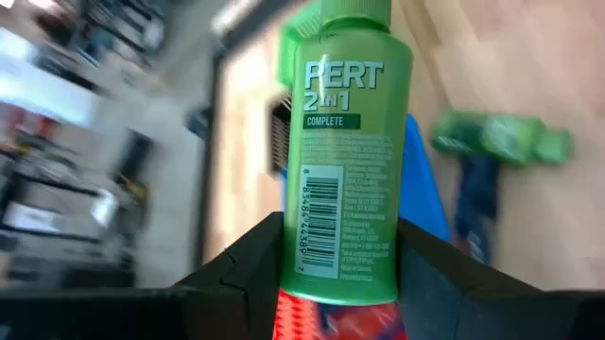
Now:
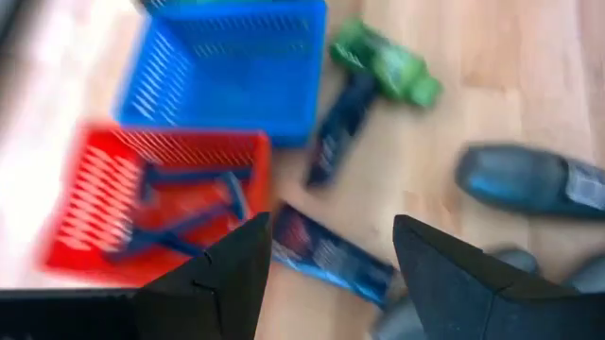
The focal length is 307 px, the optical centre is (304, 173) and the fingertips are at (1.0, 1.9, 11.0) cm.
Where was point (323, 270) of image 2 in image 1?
out of view
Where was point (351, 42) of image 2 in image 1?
[450, 130]
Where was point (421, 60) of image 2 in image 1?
[534, 119]
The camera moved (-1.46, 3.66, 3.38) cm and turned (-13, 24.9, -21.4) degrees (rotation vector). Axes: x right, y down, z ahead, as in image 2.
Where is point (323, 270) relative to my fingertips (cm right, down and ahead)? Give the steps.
Same point in image 1: out of view, so can't triangulate
Estimated depth ≈ 20.7 cm
Right of the camera = (x − centre x) × depth ÷ focal length = (323 − 304) × 20.7 ÷ 307 = 1.3 cm
Down from the camera = (y − centre y) × depth ÷ focal length = (270 − 173) × 20.7 ÷ 307 = 6.5 cm
From the fingertips = (right, down, depth) − fingertips = (1.3, 6.5, 20.7) − (1.0, 1.9, 11.0) = (0.3, 4.6, 9.7) cm
Between the fingers? no
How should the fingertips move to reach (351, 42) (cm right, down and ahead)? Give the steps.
Same point in image 1: (450, 130)
Lens distortion: small
Corrected for the turn = (450, 130) rotated by (13, -24.9, 21.4) degrees = (329, 95)
Parallax in y = 95 − 42 = 53 px
Pixels from centre = 95 − 173 = -78 px
Depth = (focal length × move down − pixels from centre × move ahead) ÷ parallax = (307 × 3.66 − (-78) × 3.38) ÷ 53 = (1123.62 − (-263.64)) ÷ 53 = 1387.26 ÷ 53 = 26.2 cm
Right of the camera = (x − centre x) × depth ÷ focal length = (351 − 304) × 26.2 ÷ 307 = 4.0 cm
Down from the camera = (y − centre y) × depth ÷ focal length = (42 − 173) × 26.2 ÷ 307 = -11.2 cm
From the fingertips = (right, down, depth) − fingertips = (4.0, -11.2, 26.2) − (1.0, 1.9, 11.0) = (3.0, -13.1, 15.2) cm
Between the fingers? no
